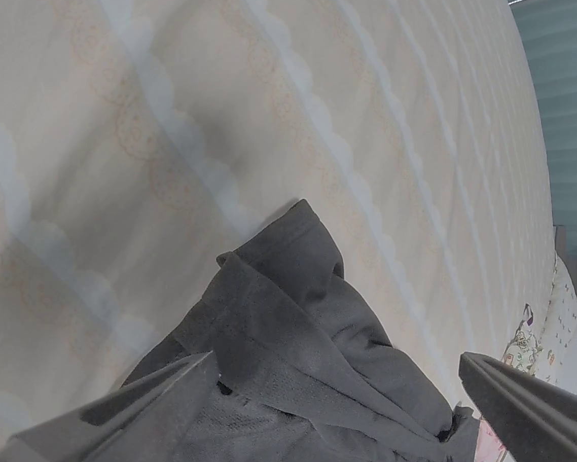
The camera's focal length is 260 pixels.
Prompt: how far away is the surface at (335, 328) from the camera in this shot
Tell me briefly.
Response: About 0.156m from the camera.

Prompt: Distance of the surface at (351, 70) from camera < 0.4m?
Response: yes

Prompt: Now find how far the surface at (351, 70) is from the surface at (381, 245). Tell me briefly.
Response: Somewhere around 0.133m.

Prompt: What's the distance from my viewpoint to the surface at (439, 27)? Tell me briefly.
Response: 0.236m, roughly.

Prompt: How much distance separates the camera from the surface at (407, 215)? Tell me briefly.
Response: 0.209m from the camera.

Prompt: What distance is the surface at (499, 144) from the camera at? Tell me briefly.
Response: I'd estimate 0.347m.

Prompt: depth from camera for the surface at (415, 212)
Tell me briefly.
Response: Around 0.215m.

